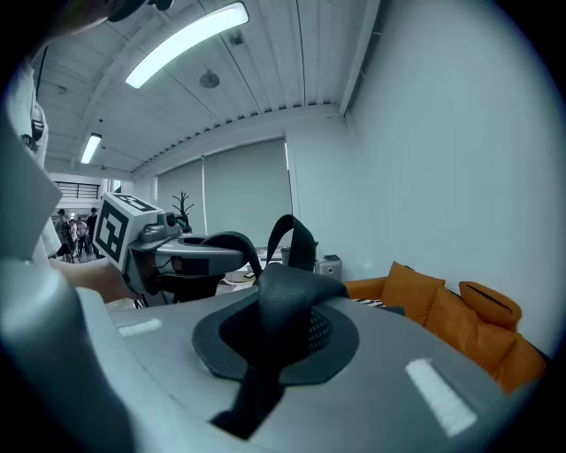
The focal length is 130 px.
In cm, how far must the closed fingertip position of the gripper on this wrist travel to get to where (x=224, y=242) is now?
8.9

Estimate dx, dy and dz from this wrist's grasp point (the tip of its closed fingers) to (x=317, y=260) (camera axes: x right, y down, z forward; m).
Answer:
(0.510, 0.499, 1.733)

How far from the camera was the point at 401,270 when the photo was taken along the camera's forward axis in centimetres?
86.5

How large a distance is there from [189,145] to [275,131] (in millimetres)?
1841

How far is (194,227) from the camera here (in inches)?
103.83

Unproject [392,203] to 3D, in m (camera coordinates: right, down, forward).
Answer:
(1.148, -0.196, 1.157)

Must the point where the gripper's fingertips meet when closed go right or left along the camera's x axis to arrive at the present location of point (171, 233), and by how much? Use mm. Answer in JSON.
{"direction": "left", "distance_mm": 153}

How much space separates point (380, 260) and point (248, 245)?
1862 mm

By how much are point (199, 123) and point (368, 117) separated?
108.60 inches

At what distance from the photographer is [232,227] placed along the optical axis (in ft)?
8.031

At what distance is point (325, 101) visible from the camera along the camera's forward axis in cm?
172.8

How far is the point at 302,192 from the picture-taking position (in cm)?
203.0

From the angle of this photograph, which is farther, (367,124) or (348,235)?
(348,235)

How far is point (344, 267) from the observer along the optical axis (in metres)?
1.939

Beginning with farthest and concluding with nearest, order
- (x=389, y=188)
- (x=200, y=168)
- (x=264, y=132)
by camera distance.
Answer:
(x=200, y=168)
(x=264, y=132)
(x=389, y=188)

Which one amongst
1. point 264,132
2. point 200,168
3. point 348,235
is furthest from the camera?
point 200,168

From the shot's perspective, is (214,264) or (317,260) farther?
(317,260)

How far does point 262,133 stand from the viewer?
216.1 centimetres

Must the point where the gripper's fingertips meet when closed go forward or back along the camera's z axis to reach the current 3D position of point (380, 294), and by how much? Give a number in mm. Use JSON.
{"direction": "forward", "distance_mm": 911}

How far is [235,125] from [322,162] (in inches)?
66.88

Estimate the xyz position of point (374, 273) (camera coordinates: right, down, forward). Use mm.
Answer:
(1288, 722, 1578)

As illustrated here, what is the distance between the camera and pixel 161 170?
8.623 feet

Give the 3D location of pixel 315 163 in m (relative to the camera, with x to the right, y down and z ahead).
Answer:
(0.524, -0.920, 1.969)

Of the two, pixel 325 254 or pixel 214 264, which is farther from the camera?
pixel 325 254

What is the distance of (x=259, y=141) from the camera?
88.13 inches

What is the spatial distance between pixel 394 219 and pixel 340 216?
0.841 metres

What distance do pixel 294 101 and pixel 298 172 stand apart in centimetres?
121.9
